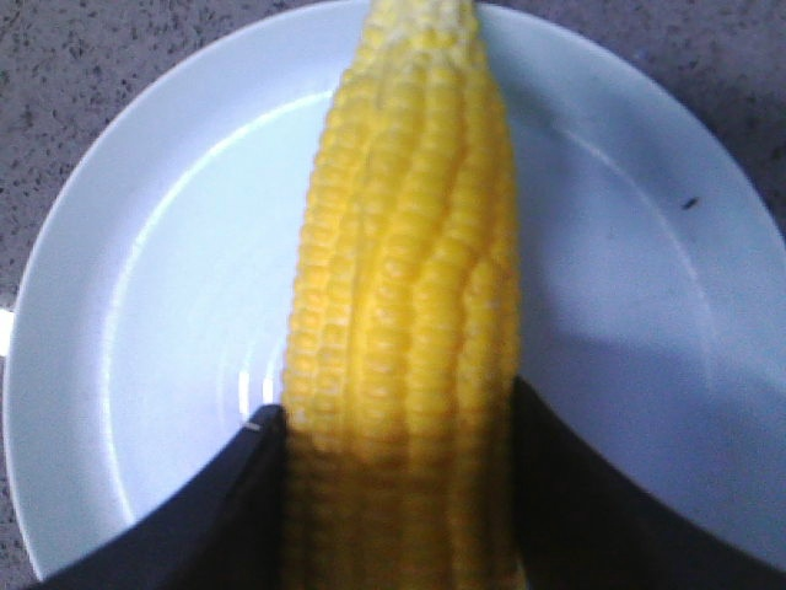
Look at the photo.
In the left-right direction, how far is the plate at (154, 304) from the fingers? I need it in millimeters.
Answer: Left 66 mm
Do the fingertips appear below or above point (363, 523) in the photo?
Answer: Above
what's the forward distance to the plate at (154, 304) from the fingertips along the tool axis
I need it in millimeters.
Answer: About 52 mm
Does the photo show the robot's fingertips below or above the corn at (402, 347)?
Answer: Below
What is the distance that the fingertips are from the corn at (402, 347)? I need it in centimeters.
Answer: About 2.5 cm
